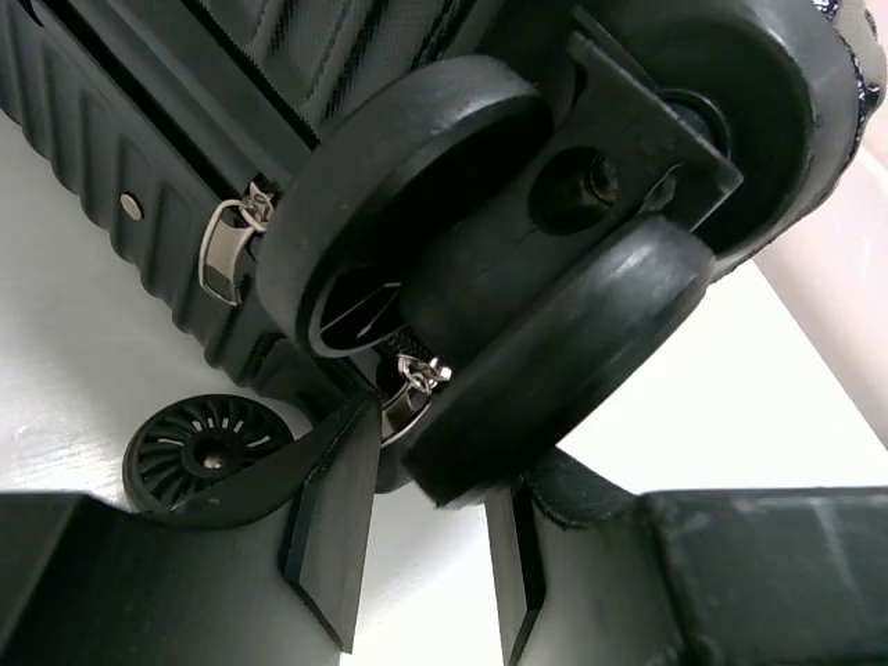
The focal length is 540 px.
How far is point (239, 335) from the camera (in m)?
0.20
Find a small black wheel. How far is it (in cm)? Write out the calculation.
Pixel: (161, 458)
Edges: (123, 483), (264, 405)
Size in the image = √((264 - 123)² + (483 - 405)²) = 161 px
Actual size ≈ 5.7 cm
Depth = focal length × actual size / size in the image = 540 × 5.7 / 161 = 19.1 cm
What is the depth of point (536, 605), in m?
0.06
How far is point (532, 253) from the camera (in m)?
0.09
